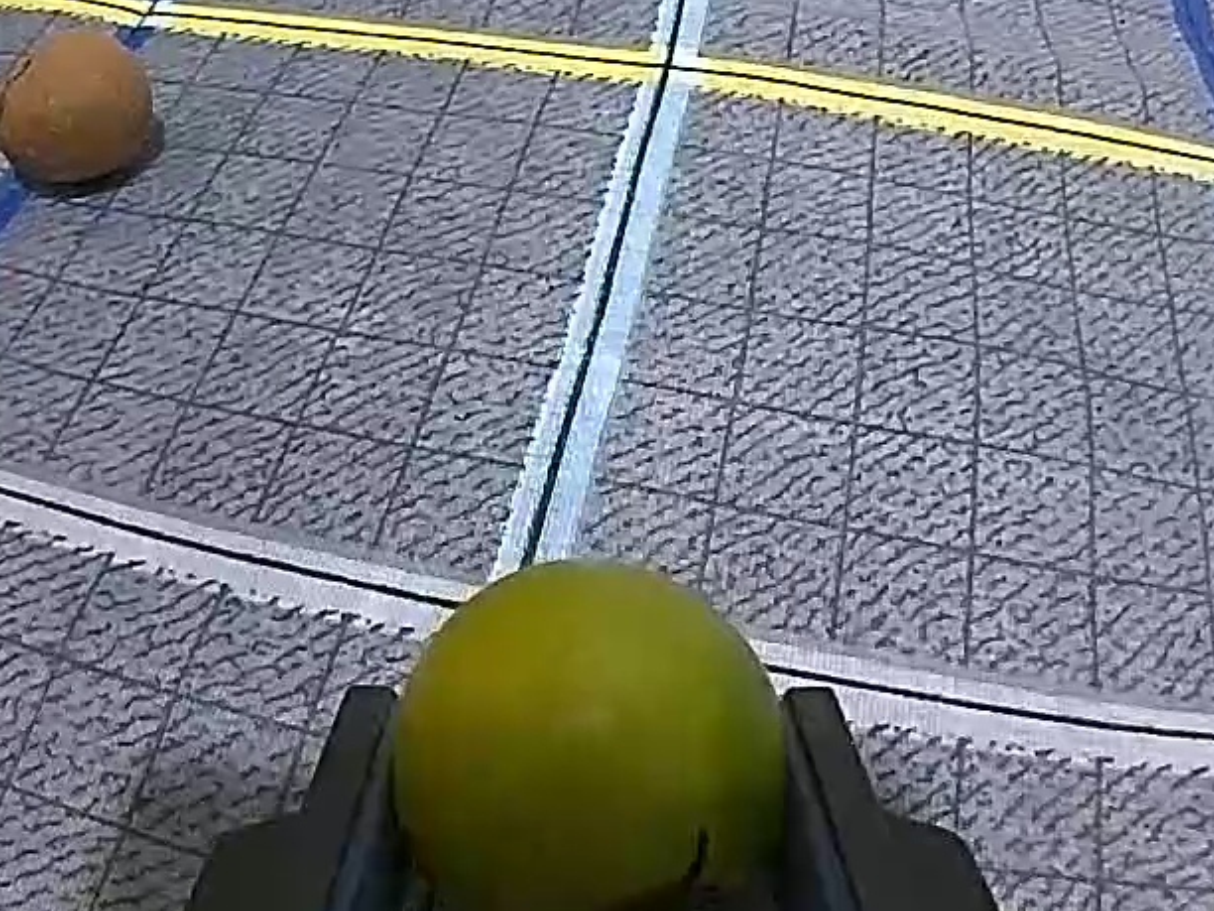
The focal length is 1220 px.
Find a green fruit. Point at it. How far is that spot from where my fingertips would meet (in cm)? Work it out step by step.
Where the fingertips would meet: pixel (592, 747), depth ≈ 12.9 cm
Green fruit: pixel (588, 727), depth ≈ 9.4 cm
Forward = object depth − fingertip depth = 9.4 − 12.9 = -3.5 cm
Right of the fingertips ≈ -0.1 cm
Down from the fingertips ≈ -1.2 cm
Distance = √(forward² + right² + down²) = √((-3.5)² + (-0.1)² + (-1.2)²) = 3.7 cm
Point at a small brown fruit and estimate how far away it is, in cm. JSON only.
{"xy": [70, 108], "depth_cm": 17.7}
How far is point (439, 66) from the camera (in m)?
0.210
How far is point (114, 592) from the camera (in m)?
0.142
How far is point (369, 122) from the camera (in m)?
0.200
